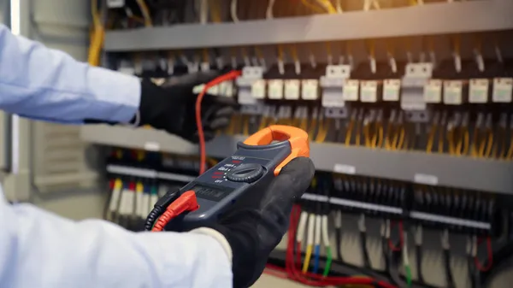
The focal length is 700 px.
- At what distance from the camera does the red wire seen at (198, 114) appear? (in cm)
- 102 cm
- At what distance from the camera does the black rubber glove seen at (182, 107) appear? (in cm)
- 103 cm
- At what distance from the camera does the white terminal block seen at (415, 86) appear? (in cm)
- 97 cm
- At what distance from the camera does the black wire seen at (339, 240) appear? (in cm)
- 111 cm
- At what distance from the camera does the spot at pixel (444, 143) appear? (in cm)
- 105 cm
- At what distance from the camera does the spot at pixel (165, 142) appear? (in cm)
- 116 cm
